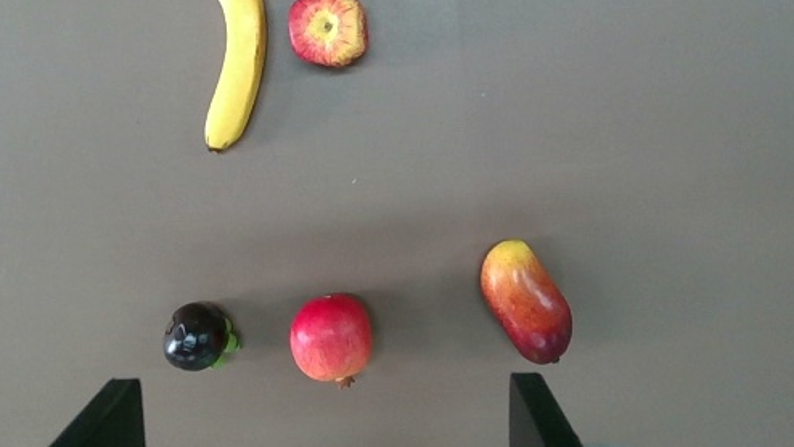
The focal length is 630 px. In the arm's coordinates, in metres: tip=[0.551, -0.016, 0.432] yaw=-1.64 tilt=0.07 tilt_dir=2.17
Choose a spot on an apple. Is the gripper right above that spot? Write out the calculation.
Apple: at (327, 20)
Where the gripper would land: (385, 158)
Offset right in the image ≈ -0.046 m
Offset up in the image ≈ 0.127 m
Image right, in the arm's axes = (cos(yaw), sin(yaw)) = (cos(-1.64), sin(-1.64)) = (-0.069, -0.998)
Image up, in the arm's axes = (-sin(yaw), cos(yaw)) = (0.998, -0.069)
Move = offset right × image right + offset up × image up = -0.046 × (-0.069, -0.998) + 0.127 × (0.998, -0.069) = (0.130, 0.037) m
Goal = tip + move = (0.551, -0.016) + (0.130, 0.037) = (0.681, 0.021) m
Distance to move = √(0.130² + 0.037²) = 0.135 m
Lined up (within 0.02 m)? 0.135 ≥ 0.02, so no
